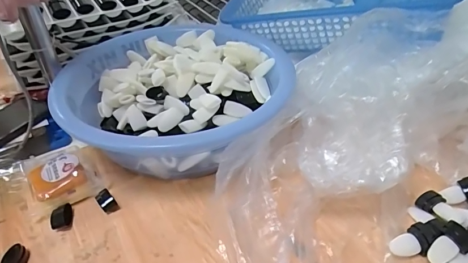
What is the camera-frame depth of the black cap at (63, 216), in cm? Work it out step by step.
Edges: (62, 205), (62, 229)
Real size across the line of sight ≈ 3.0 cm
Size in pixels = 229 - 205 = 24 px
Focal length ≈ 340 px
Distance = focal length × real size / size in pixels = 340 × 3.0 / 24 = 42.5 cm
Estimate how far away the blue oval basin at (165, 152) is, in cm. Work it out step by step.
Edges: (47, 105), (295, 83)
Real size across the line of sight ≈ 39.8 cm
Size in pixels = √((295 - 47)² + (105 - 83)²) = 249 px
Distance = focal length × real size / size in pixels = 340 × 39.8 / 249 = 54.3 cm
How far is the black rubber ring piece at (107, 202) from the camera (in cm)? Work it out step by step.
Edges: (99, 191), (114, 212)
Real size across the line of sight ≈ 3.2 cm
Size in pixels = √((114 - 99)² + (212 - 191)²) = 26 px
Distance = focal length × real size / size in pixels = 340 × 3.2 / 26 = 41.8 cm
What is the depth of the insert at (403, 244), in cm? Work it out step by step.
Edges: (388, 246), (420, 246)
Real size across the line of sight ≈ 3.5 cm
Size in pixels = 420 - 388 = 32 px
Distance = focal length × real size / size in pixels = 340 × 3.5 / 32 = 37.2 cm
